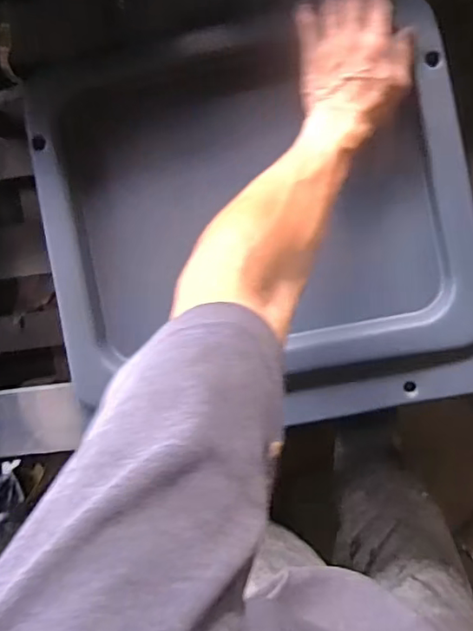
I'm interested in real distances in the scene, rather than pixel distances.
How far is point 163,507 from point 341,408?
357 millimetres

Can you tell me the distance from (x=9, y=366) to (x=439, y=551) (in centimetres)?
58.2

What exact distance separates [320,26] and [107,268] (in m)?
0.31

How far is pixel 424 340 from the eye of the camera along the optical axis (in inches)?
20.59

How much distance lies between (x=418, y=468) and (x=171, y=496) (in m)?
0.85

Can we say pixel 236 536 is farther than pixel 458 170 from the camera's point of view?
No

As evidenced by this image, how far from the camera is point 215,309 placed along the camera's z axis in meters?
0.29

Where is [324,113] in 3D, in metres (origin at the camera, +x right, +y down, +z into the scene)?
(0.076, -0.175, 0.454)

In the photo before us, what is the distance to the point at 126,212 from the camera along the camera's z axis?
0.57 metres

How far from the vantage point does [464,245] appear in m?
0.51

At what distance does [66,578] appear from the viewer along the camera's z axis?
17.6cm

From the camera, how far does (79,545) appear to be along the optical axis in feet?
0.60

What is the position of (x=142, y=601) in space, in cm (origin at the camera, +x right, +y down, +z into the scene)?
(-2.7, 8.2, 17.6)

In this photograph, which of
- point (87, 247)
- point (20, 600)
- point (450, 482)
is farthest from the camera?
point (450, 482)

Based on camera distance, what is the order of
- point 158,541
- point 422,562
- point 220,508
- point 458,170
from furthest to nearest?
point 422,562, point 458,170, point 220,508, point 158,541

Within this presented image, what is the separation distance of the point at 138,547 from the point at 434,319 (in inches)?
15.76

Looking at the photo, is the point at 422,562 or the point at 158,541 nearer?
the point at 158,541

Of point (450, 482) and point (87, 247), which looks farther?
point (450, 482)

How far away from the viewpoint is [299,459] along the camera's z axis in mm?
961

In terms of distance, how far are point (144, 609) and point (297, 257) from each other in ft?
0.77

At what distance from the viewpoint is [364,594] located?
46.9cm

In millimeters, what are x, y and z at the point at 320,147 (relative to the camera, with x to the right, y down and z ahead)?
(67, -135, 423)

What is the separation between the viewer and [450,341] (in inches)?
20.55
